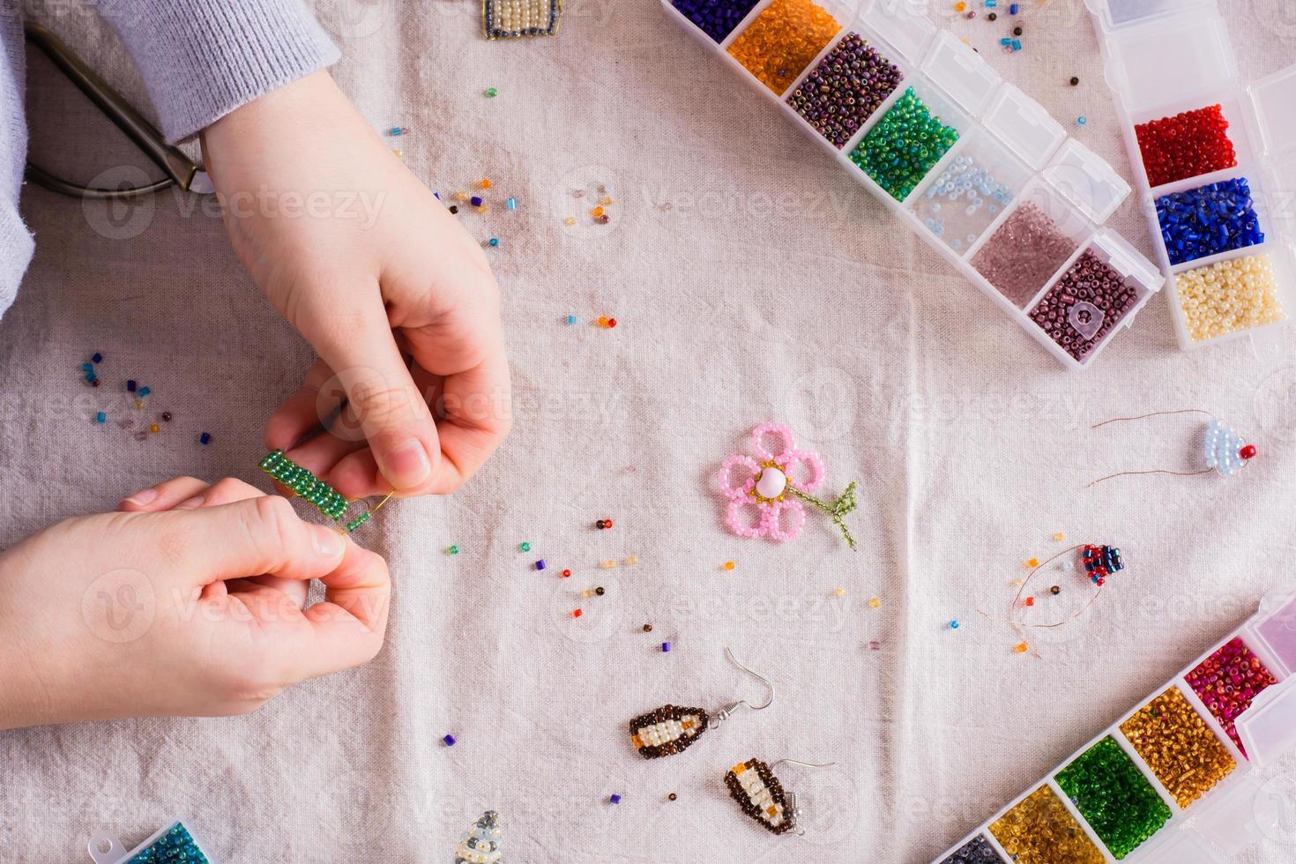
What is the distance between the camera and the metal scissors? about 439 millimeters
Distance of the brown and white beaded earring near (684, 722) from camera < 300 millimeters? no
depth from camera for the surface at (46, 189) about 453 millimeters
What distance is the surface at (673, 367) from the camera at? about 460 millimeters
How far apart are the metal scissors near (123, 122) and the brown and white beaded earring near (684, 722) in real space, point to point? about 286 millimeters
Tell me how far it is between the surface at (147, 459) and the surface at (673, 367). about 190 millimeters
